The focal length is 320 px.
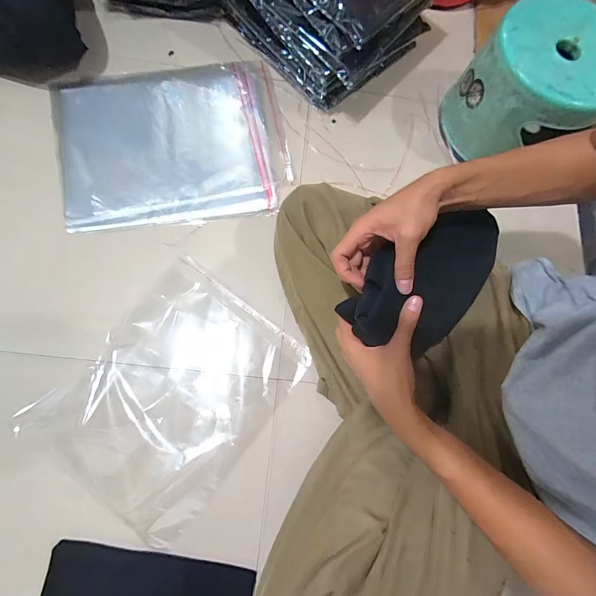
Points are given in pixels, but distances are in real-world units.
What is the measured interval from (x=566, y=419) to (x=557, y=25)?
614 millimetres

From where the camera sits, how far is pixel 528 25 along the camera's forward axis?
1.623 feet

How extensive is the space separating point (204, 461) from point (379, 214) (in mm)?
436

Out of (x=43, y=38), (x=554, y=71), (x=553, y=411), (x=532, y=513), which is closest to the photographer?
(x=532, y=513)

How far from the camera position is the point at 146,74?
64.2 cm

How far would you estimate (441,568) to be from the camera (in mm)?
319

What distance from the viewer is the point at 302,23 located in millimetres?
530

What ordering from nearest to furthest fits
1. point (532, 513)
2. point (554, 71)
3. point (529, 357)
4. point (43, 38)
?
point (532, 513), point (529, 357), point (554, 71), point (43, 38)

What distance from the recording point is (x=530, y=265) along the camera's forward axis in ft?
1.482

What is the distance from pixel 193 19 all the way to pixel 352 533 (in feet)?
3.147

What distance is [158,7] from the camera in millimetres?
660

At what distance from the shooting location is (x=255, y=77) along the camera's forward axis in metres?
0.653

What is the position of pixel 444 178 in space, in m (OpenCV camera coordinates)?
(0.156, -0.127, 0.336)

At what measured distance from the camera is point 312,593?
0.300 metres

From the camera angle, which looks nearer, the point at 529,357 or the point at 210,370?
the point at 529,357

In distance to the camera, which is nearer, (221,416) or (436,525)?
(436,525)

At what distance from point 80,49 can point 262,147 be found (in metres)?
0.423

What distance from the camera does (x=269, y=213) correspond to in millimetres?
588

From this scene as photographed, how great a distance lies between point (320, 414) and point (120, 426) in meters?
0.310

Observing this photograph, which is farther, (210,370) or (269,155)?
(269,155)

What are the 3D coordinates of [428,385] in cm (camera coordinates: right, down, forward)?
(17.7, 12.0, 42.9)

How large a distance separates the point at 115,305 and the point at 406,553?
0.538m

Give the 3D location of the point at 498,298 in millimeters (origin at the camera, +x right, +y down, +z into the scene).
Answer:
(271, 0, 425)
